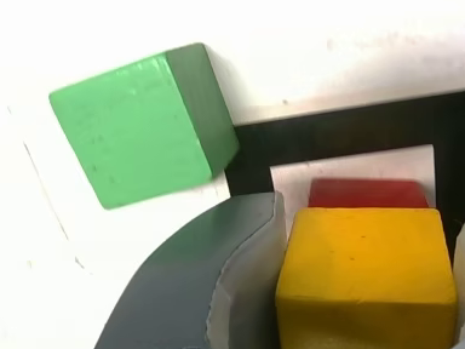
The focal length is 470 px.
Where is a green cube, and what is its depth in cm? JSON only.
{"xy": [147, 125], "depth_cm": 13.9}
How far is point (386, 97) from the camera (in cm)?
16.7
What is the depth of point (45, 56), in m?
0.173
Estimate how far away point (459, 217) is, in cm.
18.4
